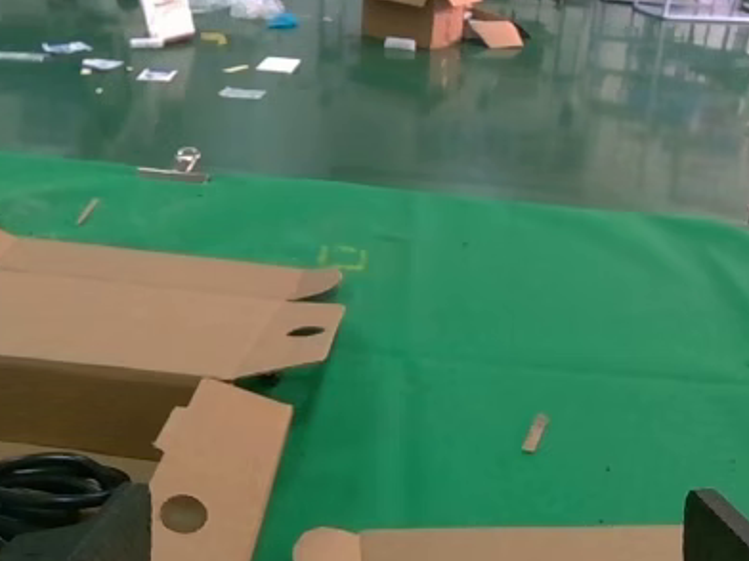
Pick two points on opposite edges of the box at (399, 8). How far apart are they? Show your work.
Actual span ≈ 55.4 cm
Opposite edges: (364, 6), (463, 13)
Span in the image = sqrt((463 - 364)^2 + (13 - 6)^2) = 99 px
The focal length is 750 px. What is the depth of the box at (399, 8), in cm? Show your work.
Depth = focal length * actual span / span in the image = 750 * 55.4 / 99 = 419.7 cm
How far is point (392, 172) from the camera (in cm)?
269.2
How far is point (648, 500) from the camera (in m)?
0.406
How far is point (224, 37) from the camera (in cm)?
404.8
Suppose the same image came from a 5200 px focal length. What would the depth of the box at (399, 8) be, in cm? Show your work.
Depth = focal length * actual span / span in the image = 5200 * 55.4 / 99 = 2909.9 cm
